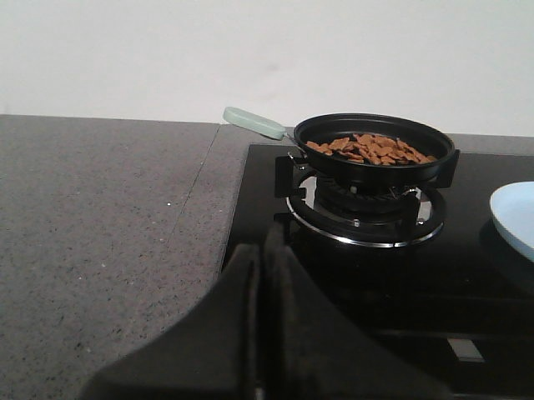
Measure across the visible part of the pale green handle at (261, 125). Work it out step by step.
True size ≈ 6.5 cm
Edge pixels: (223, 111), (285, 134)
Size in the image = √((285 − 223)² + (134 − 111)²) = 66 px
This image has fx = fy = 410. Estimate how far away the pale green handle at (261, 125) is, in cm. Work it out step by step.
Distance = focal length × true size ÷ size in the image = 410 × 6.5 ÷ 66 = 40.4 cm
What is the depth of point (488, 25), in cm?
63.7
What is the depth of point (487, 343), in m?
0.306
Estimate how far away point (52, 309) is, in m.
0.329
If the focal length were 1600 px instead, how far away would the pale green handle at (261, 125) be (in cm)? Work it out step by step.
Distance = focal length × true size ÷ size in the image = 1600 × 6.5 ÷ 66 = 157.6 cm
